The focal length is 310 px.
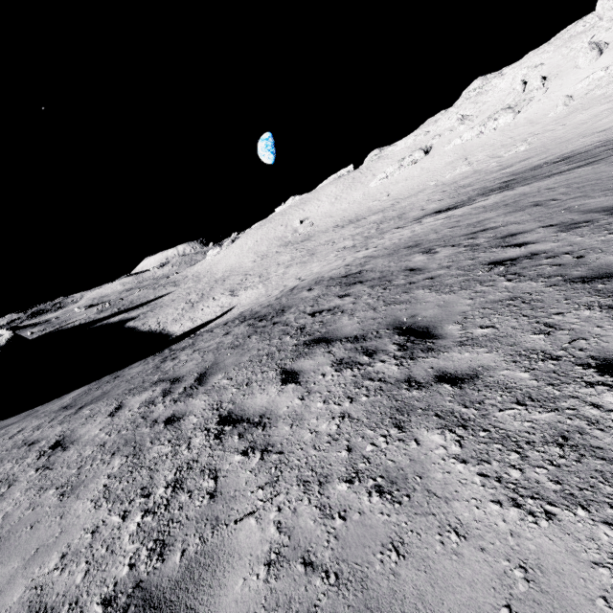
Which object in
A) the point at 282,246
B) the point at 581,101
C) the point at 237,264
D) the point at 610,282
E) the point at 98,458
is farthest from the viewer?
the point at 237,264

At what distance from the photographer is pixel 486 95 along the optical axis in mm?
59438

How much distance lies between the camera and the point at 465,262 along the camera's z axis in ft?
23.0

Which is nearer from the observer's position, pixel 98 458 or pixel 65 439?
pixel 98 458

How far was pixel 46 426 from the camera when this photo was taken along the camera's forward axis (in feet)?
24.1

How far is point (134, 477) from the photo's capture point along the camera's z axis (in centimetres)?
367

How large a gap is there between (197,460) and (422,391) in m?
2.62

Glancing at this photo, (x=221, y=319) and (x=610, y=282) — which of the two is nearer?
(x=610, y=282)

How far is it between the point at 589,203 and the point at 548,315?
20.8ft

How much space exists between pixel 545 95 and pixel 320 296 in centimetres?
5761

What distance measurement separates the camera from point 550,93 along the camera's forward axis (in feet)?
144

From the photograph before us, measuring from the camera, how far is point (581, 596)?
1.40 m

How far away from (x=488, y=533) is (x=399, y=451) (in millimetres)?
834

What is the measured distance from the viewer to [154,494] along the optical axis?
10.5 ft

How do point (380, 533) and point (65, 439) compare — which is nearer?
point (380, 533)

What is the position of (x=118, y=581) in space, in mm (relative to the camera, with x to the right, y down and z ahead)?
(-1458, 2134, 2375)

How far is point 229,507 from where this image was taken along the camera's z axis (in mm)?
2656

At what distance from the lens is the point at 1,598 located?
264cm

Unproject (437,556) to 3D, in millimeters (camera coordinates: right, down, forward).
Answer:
(746, 1430, 1750)

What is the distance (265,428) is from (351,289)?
572cm

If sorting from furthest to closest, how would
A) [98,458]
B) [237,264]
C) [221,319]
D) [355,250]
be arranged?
1. [237,264]
2. [221,319]
3. [355,250]
4. [98,458]

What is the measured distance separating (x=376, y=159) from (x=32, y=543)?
3423 inches

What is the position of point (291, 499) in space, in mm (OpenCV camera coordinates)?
(-121, 1569, 2492)
